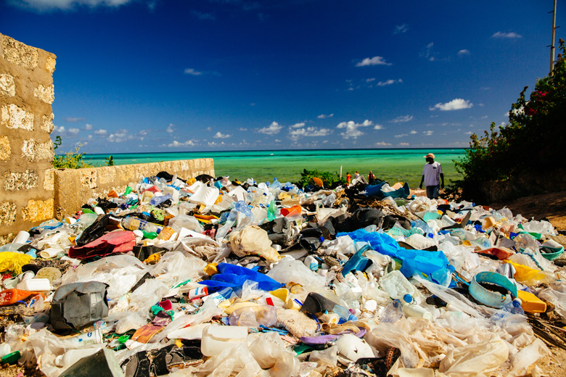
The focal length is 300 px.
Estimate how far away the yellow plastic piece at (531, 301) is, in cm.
212.9
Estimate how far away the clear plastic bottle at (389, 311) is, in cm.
203.3
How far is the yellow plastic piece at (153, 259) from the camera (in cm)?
277.9
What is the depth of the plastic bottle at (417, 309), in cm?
200.6
